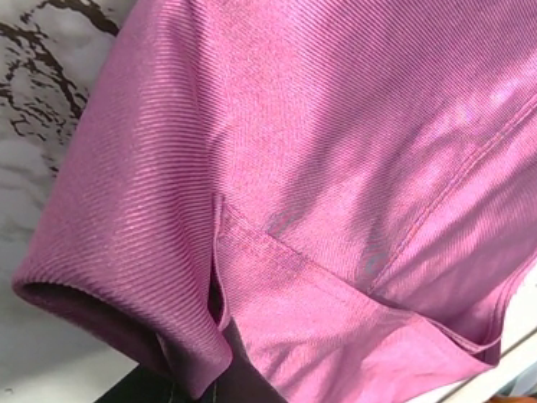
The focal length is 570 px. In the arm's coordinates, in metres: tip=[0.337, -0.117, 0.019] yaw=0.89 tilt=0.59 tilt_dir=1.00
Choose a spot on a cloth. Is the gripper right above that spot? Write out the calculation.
Cloth: pixel (357, 107)
Where the gripper would land: (195, 314)
Gap right in the picture ≈ 0.046 m
Gap up in the picture ≈ 0.049 m
Picture right, in the arm's axes = (cos(yaw), sin(yaw)) = (cos(0.89), sin(0.89)) = (0.629, 0.777)
Picture up, in the arm's axes = (-sin(yaw), cos(yaw)) = (-0.777, 0.629)
Move = gap right × picture right + gap up × picture up = 0.046 × (0.629, 0.777) + 0.049 × (-0.777, 0.629) = (-0.009, 0.067) m
Goal = tip + move = (0.337, -0.117) + (-0.009, 0.067) = (0.328, -0.050) m
Distance to move = √((-0.009)² + 0.067²) = 0.068 m
Lined up (within 0.02 m)? 0.068 ≥ 0.02, so no
